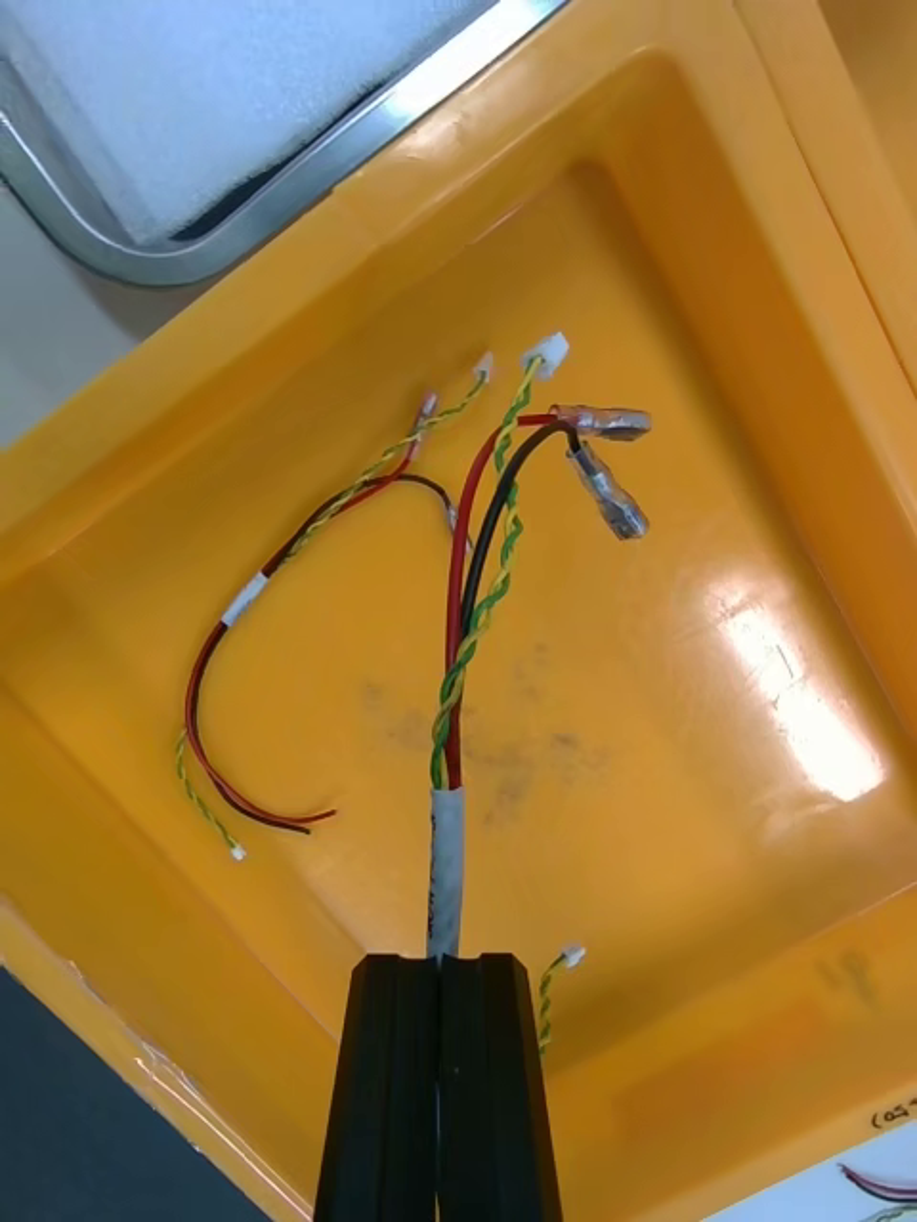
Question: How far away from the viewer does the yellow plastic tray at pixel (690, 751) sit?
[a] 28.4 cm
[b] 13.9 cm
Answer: a

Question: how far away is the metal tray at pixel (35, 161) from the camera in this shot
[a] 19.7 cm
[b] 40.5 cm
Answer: a

